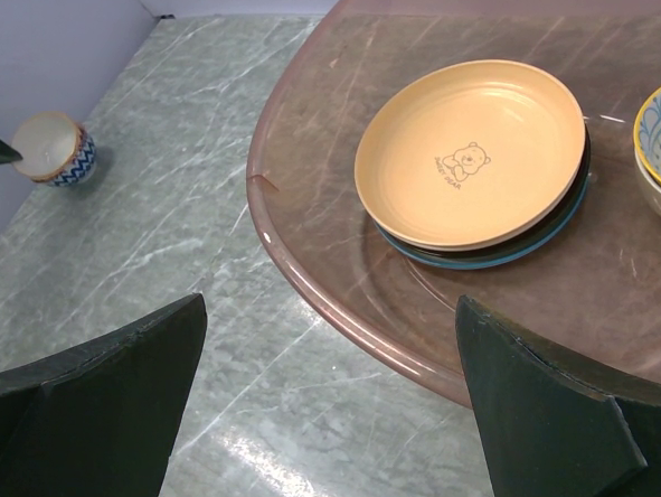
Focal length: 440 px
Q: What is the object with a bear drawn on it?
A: It is a pale yellow-orange plate.
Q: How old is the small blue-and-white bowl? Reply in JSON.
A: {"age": null, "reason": "The bowl's age can't be told from a photo."}
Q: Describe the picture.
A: Two dark gripper fingers are seen above a grey marbled surface with a see-through brownish container holding stacked plates and bowls, and a small patterned bowl off to the left.
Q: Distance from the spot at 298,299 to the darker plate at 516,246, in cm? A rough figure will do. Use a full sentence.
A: The darker plate at 516,246 and the spot at 298,299 sit about 22 cm from each other.
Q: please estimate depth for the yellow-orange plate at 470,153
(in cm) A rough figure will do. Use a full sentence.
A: From the viewpoint of this photo, the yellow-orange plate at 470,153 is 40 cm away.
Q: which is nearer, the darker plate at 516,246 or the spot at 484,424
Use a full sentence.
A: Of the darker plate at 516,246 and the spot at 484,424, the shallower in depth is the spot at 484,424.
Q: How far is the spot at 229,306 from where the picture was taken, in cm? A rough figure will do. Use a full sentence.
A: The camera sees the spot at 229,306 at a depth of 50 cm.
